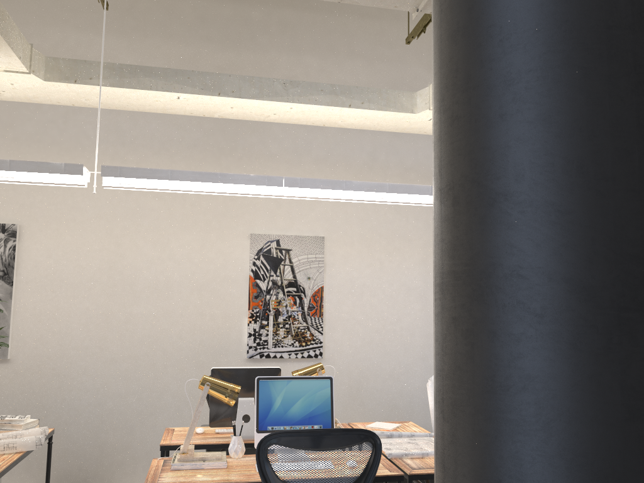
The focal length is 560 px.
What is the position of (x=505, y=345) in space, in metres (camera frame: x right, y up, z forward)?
(0.34, -0.18, 1.04)

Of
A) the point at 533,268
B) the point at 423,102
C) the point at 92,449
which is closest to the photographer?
the point at 533,268

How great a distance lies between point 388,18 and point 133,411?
4.69m

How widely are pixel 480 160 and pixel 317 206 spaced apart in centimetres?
447

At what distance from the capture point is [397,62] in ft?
19.3

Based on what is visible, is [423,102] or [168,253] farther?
[168,253]

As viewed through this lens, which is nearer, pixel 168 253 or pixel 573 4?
pixel 573 4

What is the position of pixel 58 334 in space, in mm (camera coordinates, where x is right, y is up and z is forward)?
(-2354, -751, 4975)

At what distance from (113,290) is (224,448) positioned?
6.92 feet

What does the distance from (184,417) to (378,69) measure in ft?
13.0

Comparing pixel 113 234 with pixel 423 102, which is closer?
pixel 423 102

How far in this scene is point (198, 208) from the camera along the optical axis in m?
5.33

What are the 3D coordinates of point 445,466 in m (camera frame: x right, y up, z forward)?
(0.26, -0.45, 1.16)

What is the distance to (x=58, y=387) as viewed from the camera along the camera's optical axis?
4.93 m

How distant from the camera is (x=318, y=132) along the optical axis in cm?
564

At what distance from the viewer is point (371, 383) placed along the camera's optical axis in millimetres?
5495

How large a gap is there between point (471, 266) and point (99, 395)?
15.4 ft

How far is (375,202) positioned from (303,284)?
1644 millimetres

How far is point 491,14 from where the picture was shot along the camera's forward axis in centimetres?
112

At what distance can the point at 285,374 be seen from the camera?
17.5ft

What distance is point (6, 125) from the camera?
5.06 meters

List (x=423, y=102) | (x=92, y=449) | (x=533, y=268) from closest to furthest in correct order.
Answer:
(x=533, y=268)
(x=423, y=102)
(x=92, y=449)

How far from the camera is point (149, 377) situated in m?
5.09
